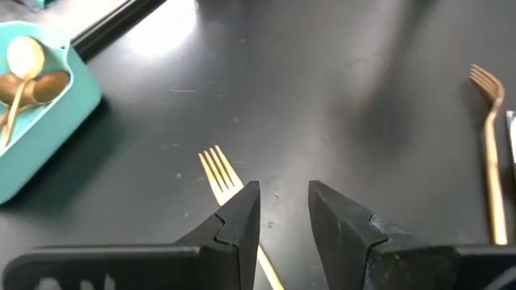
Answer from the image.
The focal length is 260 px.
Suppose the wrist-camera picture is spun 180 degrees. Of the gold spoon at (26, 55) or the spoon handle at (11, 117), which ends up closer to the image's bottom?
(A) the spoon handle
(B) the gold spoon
(B) the gold spoon
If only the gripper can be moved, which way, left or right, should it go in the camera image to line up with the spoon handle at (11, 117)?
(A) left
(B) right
(A) left
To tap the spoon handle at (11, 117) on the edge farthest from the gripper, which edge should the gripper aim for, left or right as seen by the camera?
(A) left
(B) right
(A) left
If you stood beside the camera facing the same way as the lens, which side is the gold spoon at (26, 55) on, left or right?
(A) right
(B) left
(B) left
